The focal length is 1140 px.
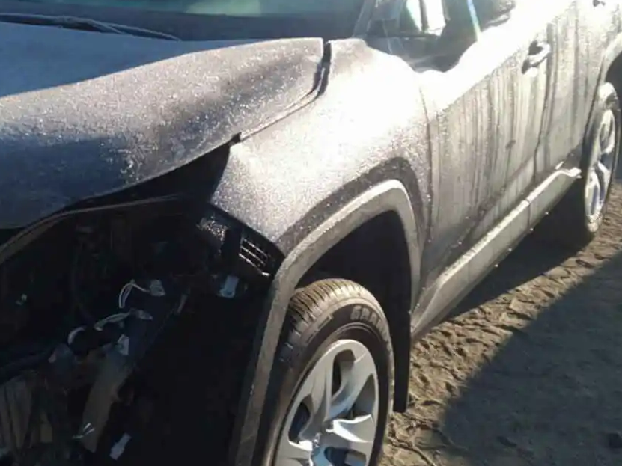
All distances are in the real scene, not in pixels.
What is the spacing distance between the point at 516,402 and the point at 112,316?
216 centimetres

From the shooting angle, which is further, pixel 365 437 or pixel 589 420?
pixel 589 420

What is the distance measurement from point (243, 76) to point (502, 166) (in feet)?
4.98

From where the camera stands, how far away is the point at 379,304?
11.2 ft

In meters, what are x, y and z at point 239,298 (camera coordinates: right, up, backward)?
(-0.17, -0.15, -2.67)

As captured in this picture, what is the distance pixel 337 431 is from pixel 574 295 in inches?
97.1

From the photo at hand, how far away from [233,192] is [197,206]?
0.10 metres

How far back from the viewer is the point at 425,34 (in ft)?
11.6

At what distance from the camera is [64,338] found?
2598 millimetres

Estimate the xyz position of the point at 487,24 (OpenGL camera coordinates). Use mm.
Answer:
(561, 673, -3731)

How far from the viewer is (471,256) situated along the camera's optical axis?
162 inches

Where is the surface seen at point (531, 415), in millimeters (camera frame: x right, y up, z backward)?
(776, -650, -4277)

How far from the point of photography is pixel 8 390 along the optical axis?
245 cm

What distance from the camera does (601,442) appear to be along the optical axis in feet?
13.6

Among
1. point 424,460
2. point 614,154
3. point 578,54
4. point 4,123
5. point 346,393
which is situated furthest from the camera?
point 614,154

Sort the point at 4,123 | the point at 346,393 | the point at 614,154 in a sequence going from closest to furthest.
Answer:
the point at 4,123
the point at 346,393
the point at 614,154

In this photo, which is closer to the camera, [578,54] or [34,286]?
[34,286]

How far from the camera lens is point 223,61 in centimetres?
306

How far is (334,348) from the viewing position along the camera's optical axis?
10.0 ft

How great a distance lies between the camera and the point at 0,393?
2.43m

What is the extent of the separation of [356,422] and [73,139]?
4.12ft

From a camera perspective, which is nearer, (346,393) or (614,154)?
(346,393)

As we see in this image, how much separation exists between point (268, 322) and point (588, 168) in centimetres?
325
